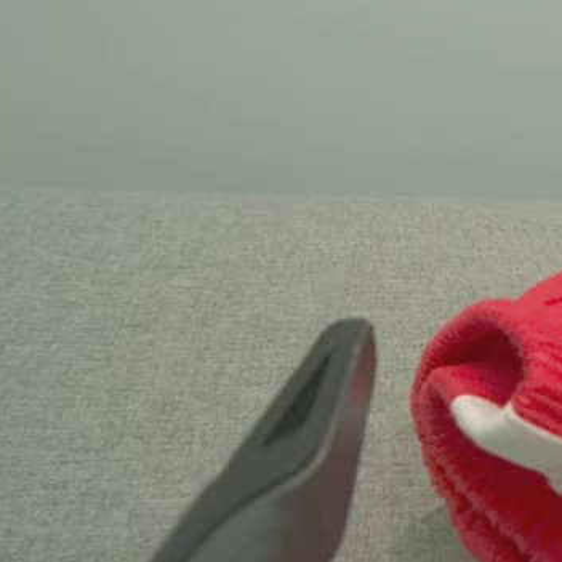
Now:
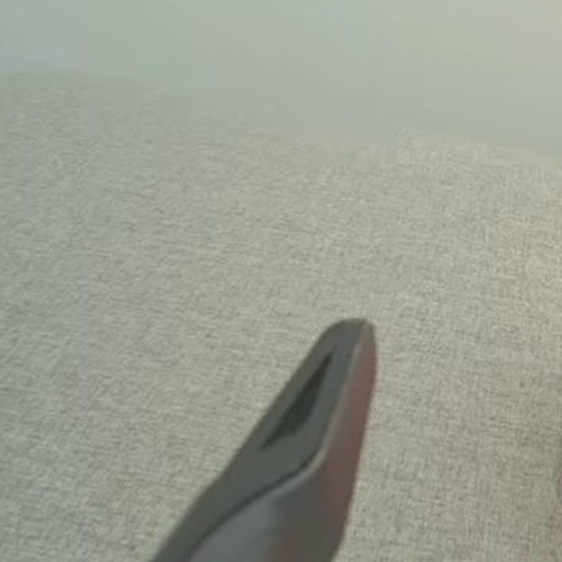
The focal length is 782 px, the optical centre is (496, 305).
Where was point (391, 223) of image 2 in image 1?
[30, 457]
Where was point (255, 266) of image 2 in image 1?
out of view
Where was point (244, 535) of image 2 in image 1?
on the gripper
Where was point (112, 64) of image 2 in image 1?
out of view
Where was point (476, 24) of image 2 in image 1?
out of view
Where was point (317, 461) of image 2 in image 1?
on the gripper
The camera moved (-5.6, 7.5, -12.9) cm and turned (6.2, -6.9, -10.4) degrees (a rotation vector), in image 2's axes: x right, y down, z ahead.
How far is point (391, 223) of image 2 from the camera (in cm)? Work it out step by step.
Same point in image 1: (30, 457)
Lens distortion: too large to triangulate
Estimated depth: about 33.3 cm
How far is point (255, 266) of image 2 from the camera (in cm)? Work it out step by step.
Same point in image 1: out of view, so can't triangulate
Estimated depth: about 29.3 cm
